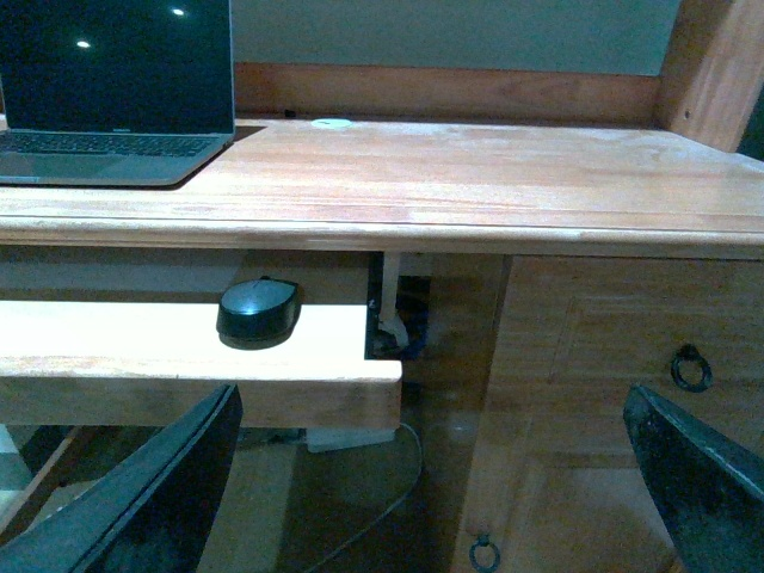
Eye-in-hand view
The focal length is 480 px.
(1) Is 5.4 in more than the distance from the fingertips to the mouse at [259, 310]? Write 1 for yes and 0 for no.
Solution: 0
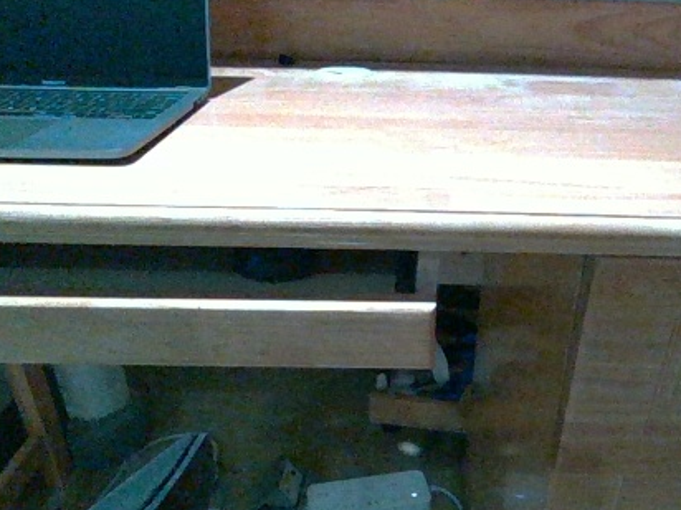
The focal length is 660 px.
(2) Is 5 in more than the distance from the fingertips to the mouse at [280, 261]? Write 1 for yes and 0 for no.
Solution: 0
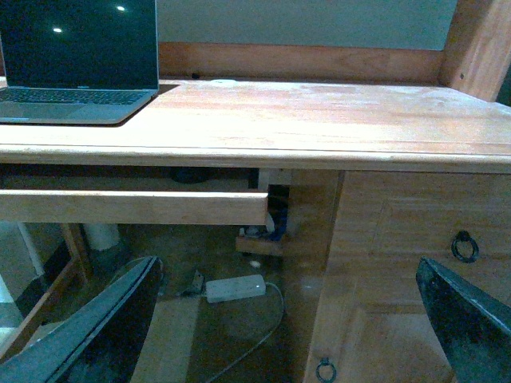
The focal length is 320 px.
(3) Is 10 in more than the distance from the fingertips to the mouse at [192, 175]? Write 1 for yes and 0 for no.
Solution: 0
